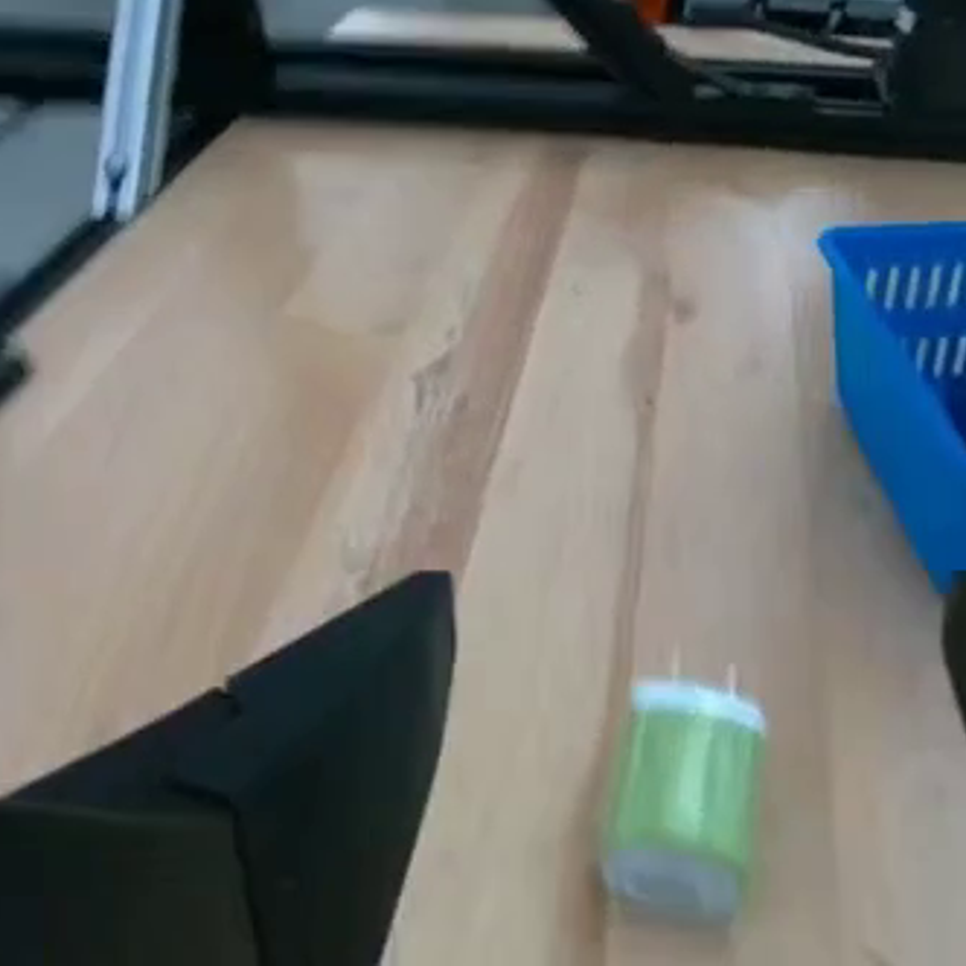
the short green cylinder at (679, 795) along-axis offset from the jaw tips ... 4.5 centimetres
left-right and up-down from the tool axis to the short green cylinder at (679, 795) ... 0.3 centimetres right / 6.6 centimetres down
